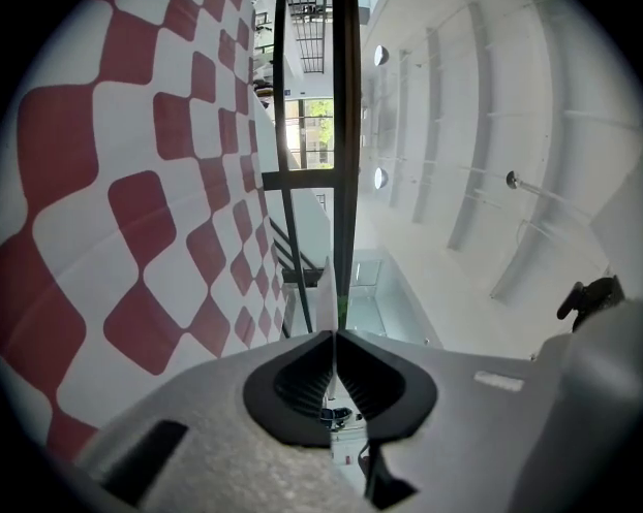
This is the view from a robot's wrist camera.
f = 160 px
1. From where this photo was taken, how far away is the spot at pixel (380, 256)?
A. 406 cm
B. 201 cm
A.
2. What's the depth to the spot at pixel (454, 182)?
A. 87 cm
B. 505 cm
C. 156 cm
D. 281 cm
D.
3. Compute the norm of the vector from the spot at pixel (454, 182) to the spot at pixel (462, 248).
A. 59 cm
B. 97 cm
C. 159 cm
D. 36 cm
C.
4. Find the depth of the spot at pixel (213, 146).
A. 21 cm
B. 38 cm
A.
